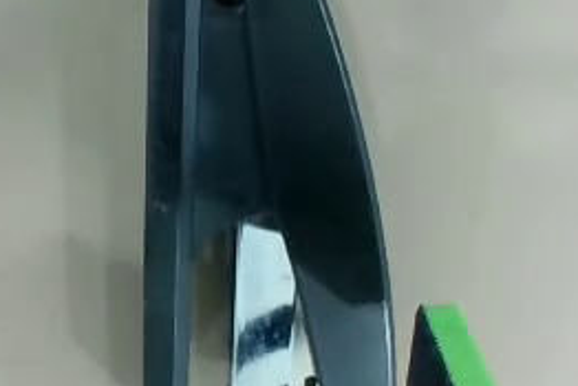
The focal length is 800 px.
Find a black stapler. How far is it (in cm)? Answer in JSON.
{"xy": [257, 148], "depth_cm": 15.6}
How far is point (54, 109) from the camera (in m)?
0.183
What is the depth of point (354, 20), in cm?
17.4
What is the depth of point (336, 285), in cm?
16.2
